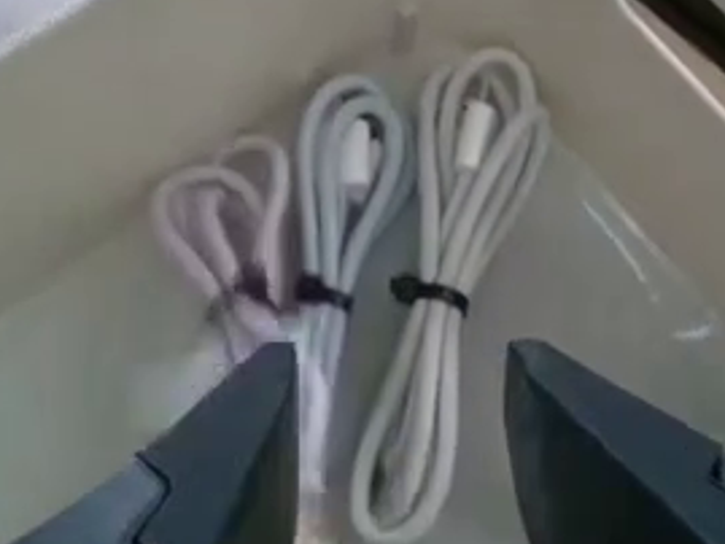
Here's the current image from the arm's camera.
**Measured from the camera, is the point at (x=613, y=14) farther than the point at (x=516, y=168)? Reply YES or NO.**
NO

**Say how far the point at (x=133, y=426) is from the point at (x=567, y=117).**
about 0.121 meters

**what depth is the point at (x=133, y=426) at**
about 0.194 meters

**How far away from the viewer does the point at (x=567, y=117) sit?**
about 0.204 meters

